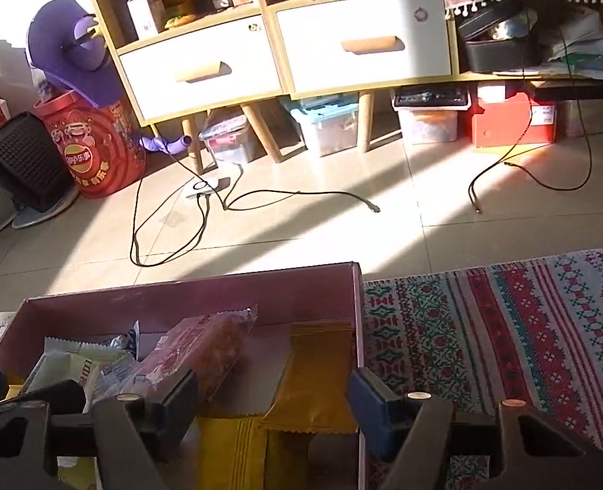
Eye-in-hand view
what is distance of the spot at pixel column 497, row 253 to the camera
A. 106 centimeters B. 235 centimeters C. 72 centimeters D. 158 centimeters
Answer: C
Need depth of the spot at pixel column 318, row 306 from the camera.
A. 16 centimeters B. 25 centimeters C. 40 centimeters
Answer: B
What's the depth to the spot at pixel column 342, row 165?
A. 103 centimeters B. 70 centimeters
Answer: A
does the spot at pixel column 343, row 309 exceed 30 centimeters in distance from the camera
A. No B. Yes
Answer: A
